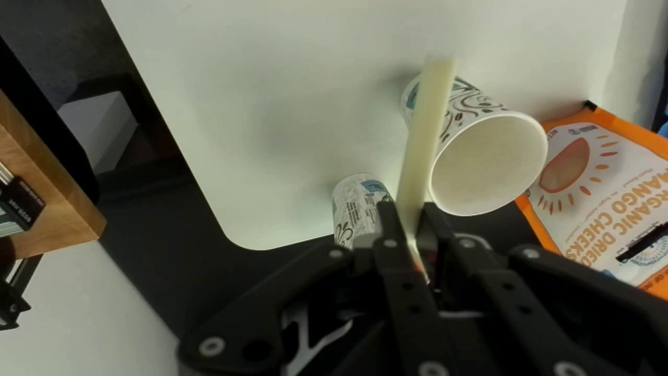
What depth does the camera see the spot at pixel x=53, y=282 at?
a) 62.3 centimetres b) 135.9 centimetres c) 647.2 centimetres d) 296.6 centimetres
a)
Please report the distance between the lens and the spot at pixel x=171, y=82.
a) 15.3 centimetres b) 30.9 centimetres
b)
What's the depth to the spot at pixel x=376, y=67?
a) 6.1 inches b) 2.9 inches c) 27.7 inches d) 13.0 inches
d)
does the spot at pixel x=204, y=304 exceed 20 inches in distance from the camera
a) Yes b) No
a)
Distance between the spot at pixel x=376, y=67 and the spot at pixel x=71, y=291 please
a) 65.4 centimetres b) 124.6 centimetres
a)
